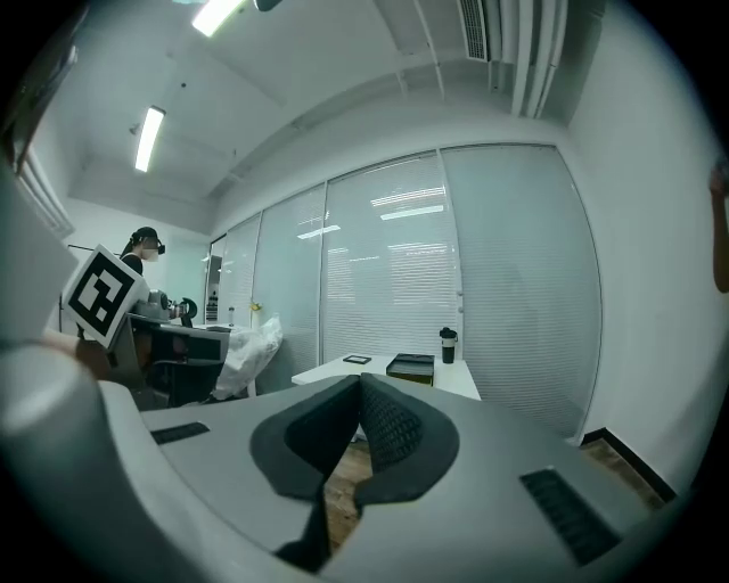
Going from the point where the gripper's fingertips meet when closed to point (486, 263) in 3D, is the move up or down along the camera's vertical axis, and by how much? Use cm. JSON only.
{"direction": "up", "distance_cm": 20.8}

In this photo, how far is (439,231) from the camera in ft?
3.57

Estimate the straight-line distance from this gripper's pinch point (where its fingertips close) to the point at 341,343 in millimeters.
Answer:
1273

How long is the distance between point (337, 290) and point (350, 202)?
0.79 m

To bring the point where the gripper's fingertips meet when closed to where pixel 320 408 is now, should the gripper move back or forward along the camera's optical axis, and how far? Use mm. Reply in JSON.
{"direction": "back", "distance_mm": 42}

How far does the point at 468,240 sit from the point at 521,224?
0.39m

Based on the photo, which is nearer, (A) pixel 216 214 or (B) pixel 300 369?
(B) pixel 300 369

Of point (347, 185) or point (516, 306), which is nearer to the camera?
point (516, 306)

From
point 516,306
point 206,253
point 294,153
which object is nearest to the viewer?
point 516,306

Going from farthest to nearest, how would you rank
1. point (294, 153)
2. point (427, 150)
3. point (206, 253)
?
point (206, 253) > point (294, 153) > point (427, 150)

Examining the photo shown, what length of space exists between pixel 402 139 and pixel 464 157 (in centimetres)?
60.6

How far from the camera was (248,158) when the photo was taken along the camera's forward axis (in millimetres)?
2286

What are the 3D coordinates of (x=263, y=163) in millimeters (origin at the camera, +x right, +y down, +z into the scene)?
(-1718, -2127, 2298)

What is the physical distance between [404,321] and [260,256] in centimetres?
183.0

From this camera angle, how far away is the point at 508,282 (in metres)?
0.87

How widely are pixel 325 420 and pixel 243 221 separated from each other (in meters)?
3.06

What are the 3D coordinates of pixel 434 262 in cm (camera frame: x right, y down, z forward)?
(46.1, -17.1, 108.4)

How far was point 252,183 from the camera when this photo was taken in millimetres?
2342

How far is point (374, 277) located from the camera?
1.25 m

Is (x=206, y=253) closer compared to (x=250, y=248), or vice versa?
(x=250, y=248)

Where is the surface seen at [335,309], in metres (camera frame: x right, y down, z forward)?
(-0.235, 0.168, 1.362)

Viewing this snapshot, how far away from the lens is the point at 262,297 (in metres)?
1.79

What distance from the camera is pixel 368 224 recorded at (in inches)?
52.00

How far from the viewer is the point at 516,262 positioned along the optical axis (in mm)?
860

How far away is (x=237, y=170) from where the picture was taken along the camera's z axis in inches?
96.16

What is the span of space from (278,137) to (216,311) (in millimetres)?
3203

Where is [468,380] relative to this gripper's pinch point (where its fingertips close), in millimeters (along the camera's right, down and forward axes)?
(463, 354, 529)
